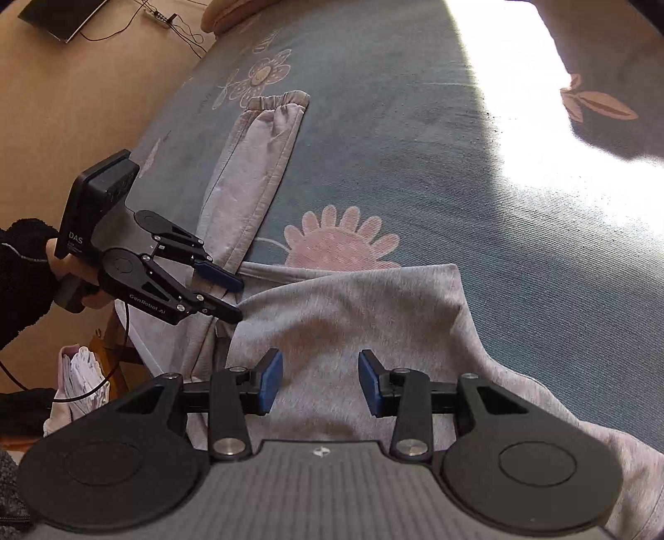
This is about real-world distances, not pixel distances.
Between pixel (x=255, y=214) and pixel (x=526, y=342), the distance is 30.9 cm.
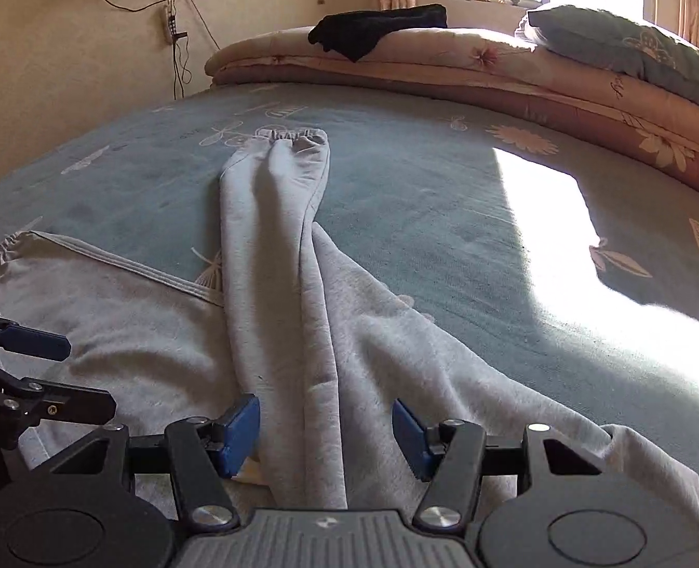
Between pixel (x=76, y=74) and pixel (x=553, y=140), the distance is 178.2 cm.
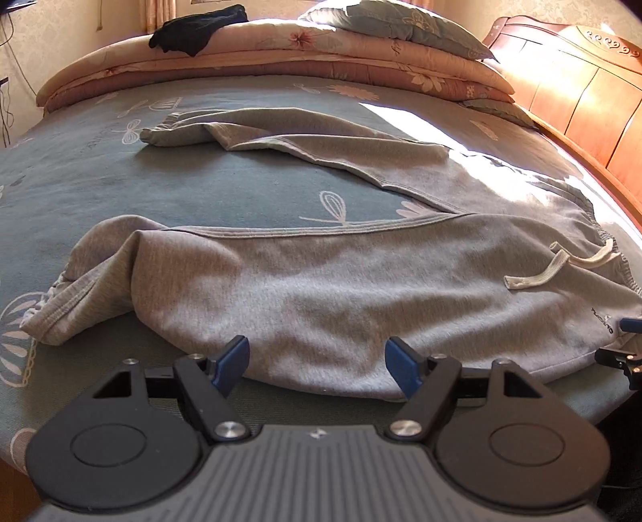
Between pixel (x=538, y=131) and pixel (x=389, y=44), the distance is 77.7 cm.
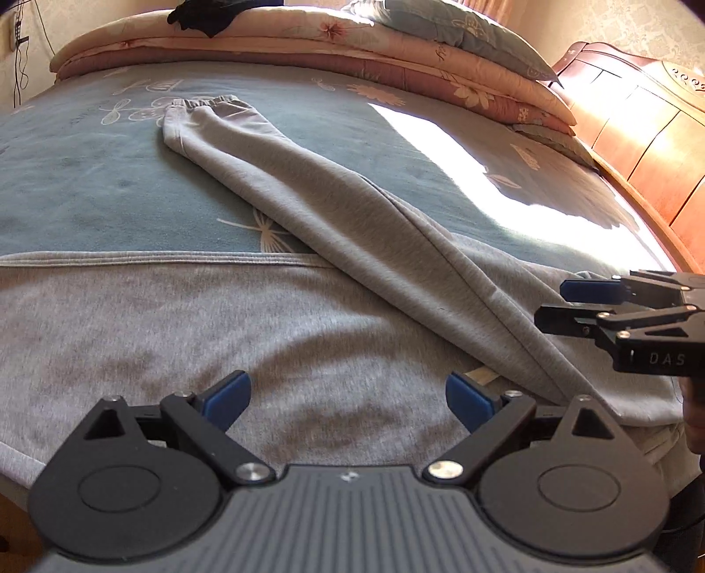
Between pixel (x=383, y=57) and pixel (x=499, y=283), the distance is 86.3 cm.
